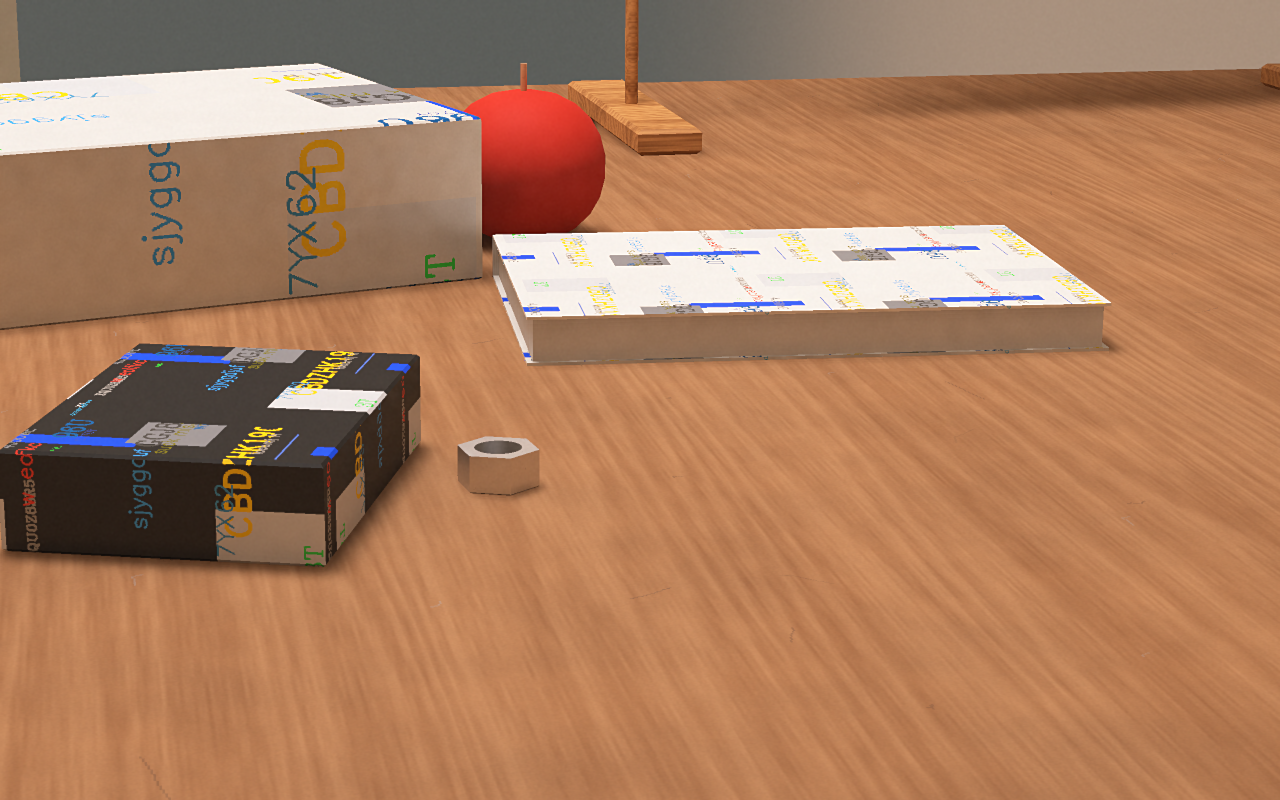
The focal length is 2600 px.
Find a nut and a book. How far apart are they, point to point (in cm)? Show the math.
Nut: pixel (498, 465), depth ~ 68.0 cm
Book: pixel (789, 295), depth ~ 84.1 cm
Difference in the image plane ~ 9.9 cm
Depth difference = 84.1 - 68.0 = 16.1 cm
Distance = sqrt(difference in the image plane**2 + depth difference**2) = sqrt(9.9**2 + 16.1**2) = 18.9 cm
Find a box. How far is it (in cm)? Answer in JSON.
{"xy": [213, 455], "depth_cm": 62.5}
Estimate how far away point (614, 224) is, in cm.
103.2
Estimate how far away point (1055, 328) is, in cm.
83.6
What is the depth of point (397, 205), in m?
0.910
